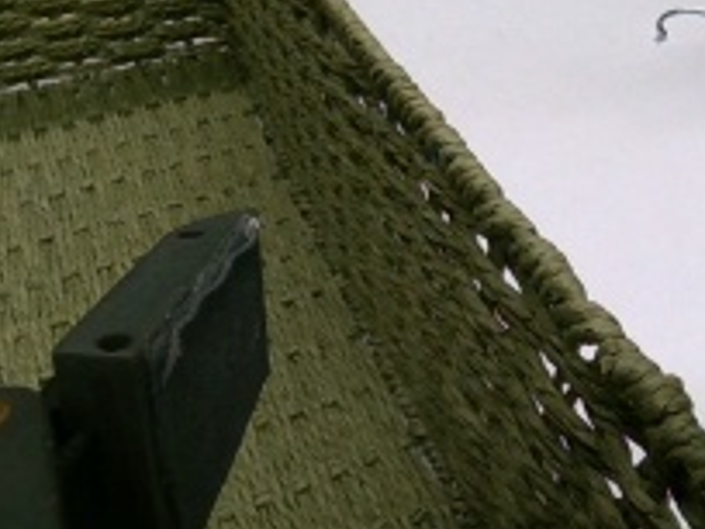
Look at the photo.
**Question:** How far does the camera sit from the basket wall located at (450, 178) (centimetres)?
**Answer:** 15.4cm

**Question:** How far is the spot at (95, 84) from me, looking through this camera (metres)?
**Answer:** 0.391m

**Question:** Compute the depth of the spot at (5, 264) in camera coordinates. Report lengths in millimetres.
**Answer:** 305mm

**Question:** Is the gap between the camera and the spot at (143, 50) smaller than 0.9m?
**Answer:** yes

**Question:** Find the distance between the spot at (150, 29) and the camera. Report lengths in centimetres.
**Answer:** 38.8cm

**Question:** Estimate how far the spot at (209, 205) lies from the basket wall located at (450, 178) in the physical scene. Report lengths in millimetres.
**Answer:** 187mm

